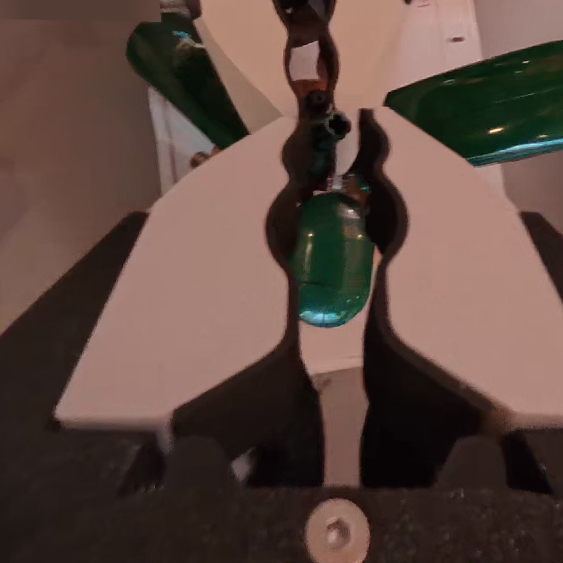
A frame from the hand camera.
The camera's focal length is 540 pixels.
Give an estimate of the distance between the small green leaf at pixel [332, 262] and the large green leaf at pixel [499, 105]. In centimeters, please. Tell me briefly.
Approximately 7.7 cm.
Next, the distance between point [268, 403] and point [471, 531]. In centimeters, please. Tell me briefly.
Roughly 3.0 cm in a straight line.
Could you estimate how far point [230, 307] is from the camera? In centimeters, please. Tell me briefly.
The camera is 8.0 cm from point [230, 307].
